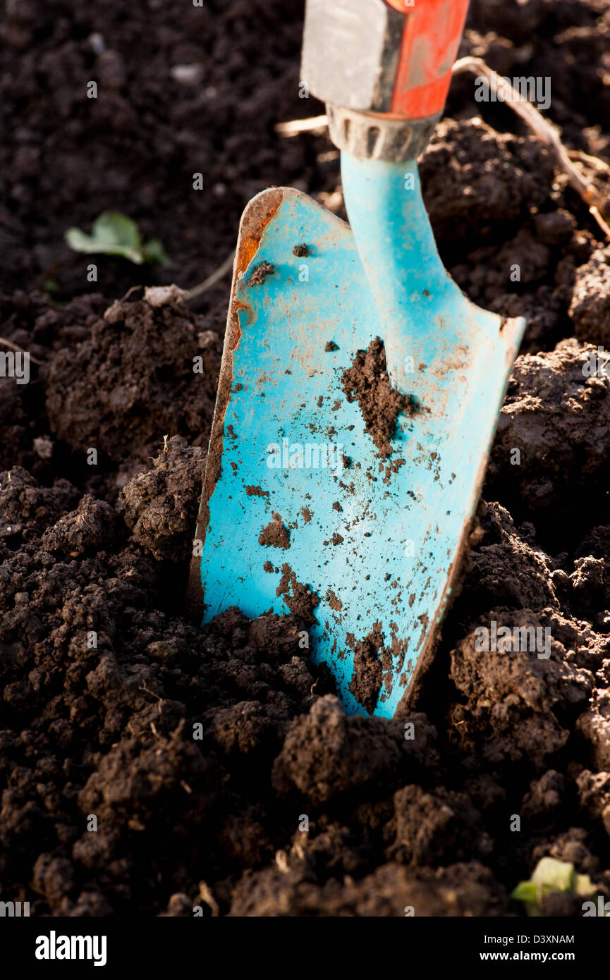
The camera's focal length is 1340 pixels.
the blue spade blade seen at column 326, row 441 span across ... 3.2 in
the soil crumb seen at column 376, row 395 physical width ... 0.7 in
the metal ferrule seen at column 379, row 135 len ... 1.0 in
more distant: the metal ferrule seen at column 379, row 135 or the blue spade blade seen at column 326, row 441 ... the blue spade blade
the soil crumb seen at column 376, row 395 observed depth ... 15.2 in
